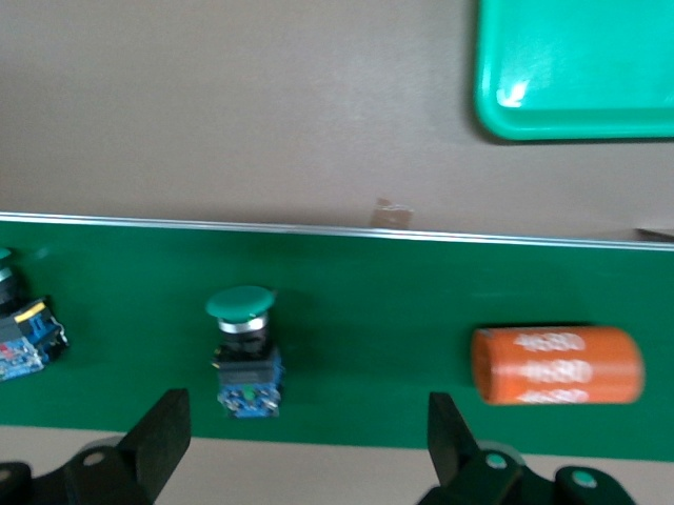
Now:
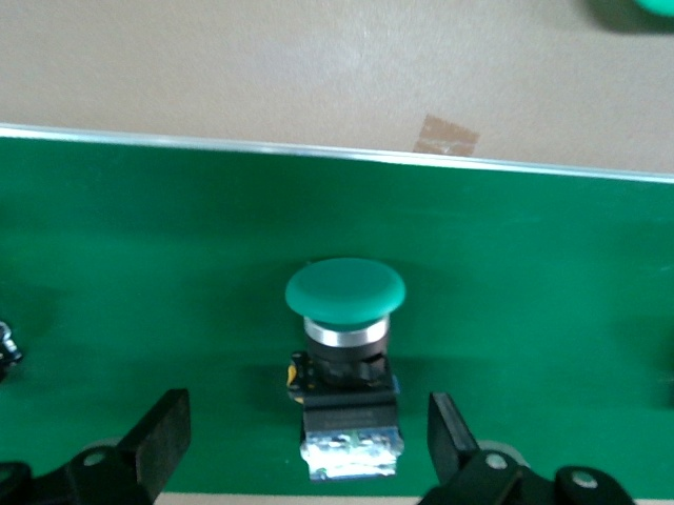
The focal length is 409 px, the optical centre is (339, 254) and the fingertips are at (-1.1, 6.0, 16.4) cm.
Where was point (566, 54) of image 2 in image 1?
[462, 159]
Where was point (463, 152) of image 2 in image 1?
[404, 222]
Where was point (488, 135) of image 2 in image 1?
[419, 211]
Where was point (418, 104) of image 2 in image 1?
[371, 191]
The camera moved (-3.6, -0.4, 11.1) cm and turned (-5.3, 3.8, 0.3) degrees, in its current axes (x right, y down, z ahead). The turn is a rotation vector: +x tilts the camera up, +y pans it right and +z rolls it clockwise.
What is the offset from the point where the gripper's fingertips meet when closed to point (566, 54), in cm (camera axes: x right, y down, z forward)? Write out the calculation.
In image 1: (462, 159)
Lens distortion: small
With the camera's turn undone = (462, 159) rotated by (5.3, -3.8, -0.3) degrees = (435, 120)
Shift in x = 435 − 566 = -131 px
Pixels from centre = 435 − 339 = 96 px
Depth = (focal length × move right − pixels from centre × move ahead) ÷ shift = (409 × (-3.6) − 96 × 11.1) ÷ (-131) = (-1472.4 − 1065.6) ÷ (-131) = -2538 ÷ (-131) = 19.4 cm
Right of the camera ≈ 10.9 cm
Down from the camera ≈ -9.6 cm
Offset = (right, down, depth) − fingertips = (10.9, -9.6, 19.4) − (-1.1, 6.0, 16.4) = (12.0, -15.6, 3.0) cm
Between the fingers? no
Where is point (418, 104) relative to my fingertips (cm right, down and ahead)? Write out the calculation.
In image 1: (371, 191)
Lens distortion: small
With the camera's turn undone = (371, 191) rotated by (5.3, -3.8, -0.3) degrees = (344, 152)
Shift in x = 344 − 418 = -74 px
Pixels from centre = 344 − 339 = 5 px
Depth = (focal length × move right − pixels from centre × move ahead) ÷ shift = (409 × (-3.6) − 5 × 11.1) ÷ (-74) = (-1472.4 − 55.5) ÷ (-74) = -1527.9 ÷ (-74) = 20.6 cm
Right of the camera = (x − centre x) × depth ÷ focal length = (418 − 339) × 20.6 ÷ 409 = 4.0 cm
Down from the camera = (y − centre y) × depth ÷ focal length = (104 − 254) × 20.6 ÷ 409 = -7.6 cm
Offset = (right, down, depth) − fingertips = (4.0, -7.6, 20.6) − (-1.1, 6.0, 16.4) = (5.1, -13.6, 4.2) cm
Between the fingers? no
